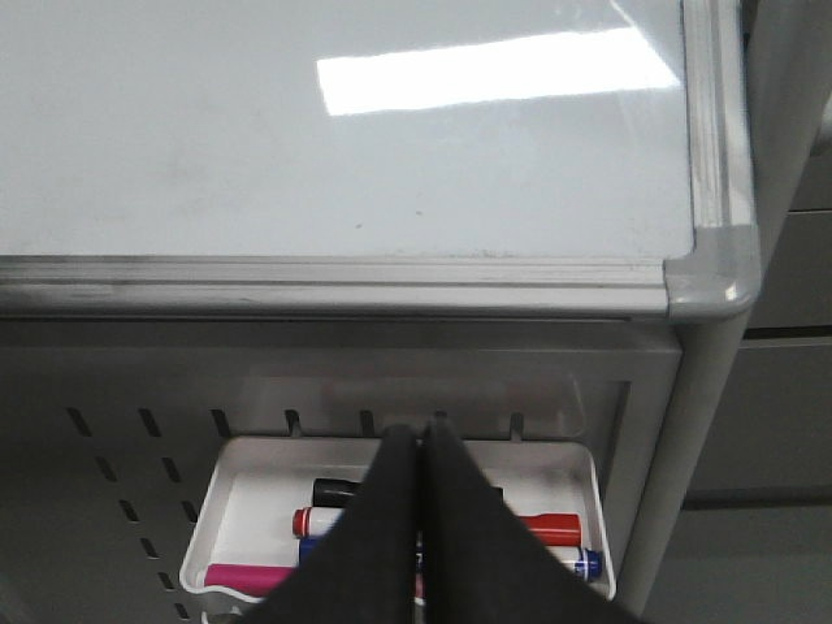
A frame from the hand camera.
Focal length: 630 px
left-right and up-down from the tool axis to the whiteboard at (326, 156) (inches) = left 1.3; up 1.5
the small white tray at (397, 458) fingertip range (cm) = 2.2
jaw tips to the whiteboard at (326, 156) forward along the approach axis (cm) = 14.3
